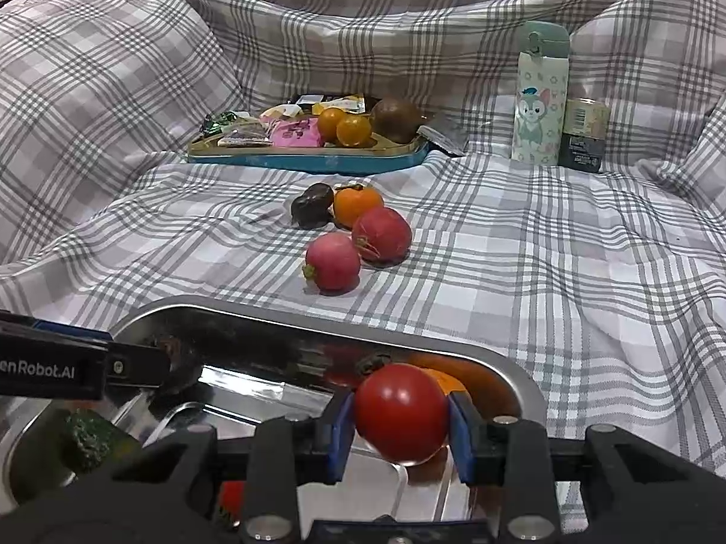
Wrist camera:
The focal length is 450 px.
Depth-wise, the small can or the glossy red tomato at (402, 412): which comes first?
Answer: the glossy red tomato
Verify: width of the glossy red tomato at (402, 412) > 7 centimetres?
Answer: no
